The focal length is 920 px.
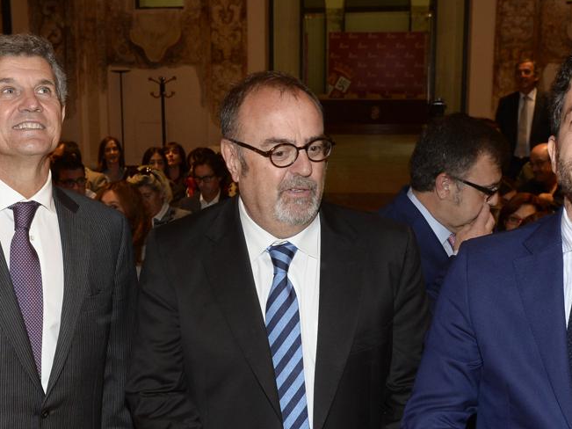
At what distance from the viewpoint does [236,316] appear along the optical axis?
2124 mm

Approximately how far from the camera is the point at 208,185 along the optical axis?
7875 mm

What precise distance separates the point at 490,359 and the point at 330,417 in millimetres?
431

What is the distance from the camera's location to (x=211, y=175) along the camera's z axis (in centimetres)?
784

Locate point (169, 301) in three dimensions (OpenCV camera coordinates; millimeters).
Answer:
(-275, 204, 2153)

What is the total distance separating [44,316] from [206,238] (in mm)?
433

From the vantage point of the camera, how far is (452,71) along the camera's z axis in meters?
20.6

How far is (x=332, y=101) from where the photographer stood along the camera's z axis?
2223 centimetres

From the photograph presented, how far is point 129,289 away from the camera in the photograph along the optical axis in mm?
2414

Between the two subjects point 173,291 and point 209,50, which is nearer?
point 173,291

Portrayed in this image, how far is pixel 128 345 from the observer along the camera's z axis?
2.39m

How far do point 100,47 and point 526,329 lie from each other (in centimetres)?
1371

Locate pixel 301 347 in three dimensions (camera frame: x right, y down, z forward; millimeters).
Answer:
(37, 312, 2146)

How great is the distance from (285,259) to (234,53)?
42.0 feet

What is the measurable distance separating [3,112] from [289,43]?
17546 mm

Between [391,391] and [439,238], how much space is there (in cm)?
120

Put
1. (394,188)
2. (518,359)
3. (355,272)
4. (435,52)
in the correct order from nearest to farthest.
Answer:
1. (518,359)
2. (355,272)
3. (394,188)
4. (435,52)

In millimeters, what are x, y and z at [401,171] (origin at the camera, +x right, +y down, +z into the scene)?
(1831, -671, 14548)

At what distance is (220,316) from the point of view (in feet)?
6.99

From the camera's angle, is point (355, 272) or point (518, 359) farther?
point (355, 272)

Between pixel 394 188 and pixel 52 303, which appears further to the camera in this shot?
pixel 394 188

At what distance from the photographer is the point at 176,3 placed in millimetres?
15043

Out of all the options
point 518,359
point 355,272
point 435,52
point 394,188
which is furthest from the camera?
point 435,52
